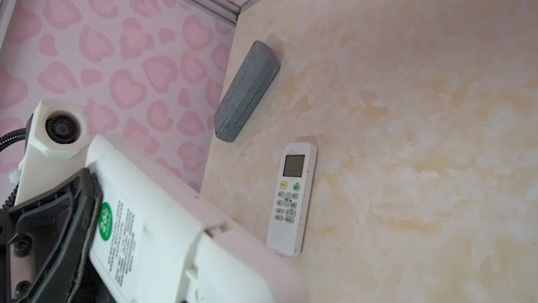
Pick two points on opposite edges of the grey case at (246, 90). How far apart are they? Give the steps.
Actual size ≈ 16.5 cm
Edges: (219, 139), (270, 48)
Apparent size = √((270 − 219)² + (139 − 48)²) = 104 px
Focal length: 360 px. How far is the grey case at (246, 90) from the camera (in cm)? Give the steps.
Depth = focal length × actual size ÷ apparent size = 360 × 16.5 ÷ 104 = 57.1 cm
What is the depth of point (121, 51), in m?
0.698
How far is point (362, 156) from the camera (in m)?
0.383
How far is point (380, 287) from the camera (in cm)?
32.8
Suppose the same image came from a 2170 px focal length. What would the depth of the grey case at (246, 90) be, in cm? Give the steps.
Depth = focal length × actual size ÷ apparent size = 2170 × 16.5 ÷ 104 = 344.3 cm
